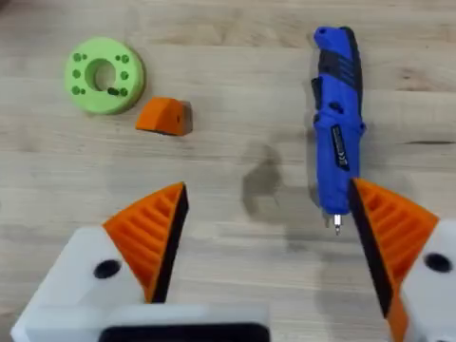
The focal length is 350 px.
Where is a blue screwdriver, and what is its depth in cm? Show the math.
Position in the image: (339, 126)
Edges: (334, 28), (343, 214)
Span in the image = √((343 − 334)² + (214 − 28)²) = 186 px
Physical span ≈ 19.8 cm
Depth = focal length × physical span / span in the image = 350 × 19.8 / 186 = 37.3 cm
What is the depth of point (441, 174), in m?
0.400
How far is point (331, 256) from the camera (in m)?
0.411
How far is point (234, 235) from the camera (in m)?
0.417
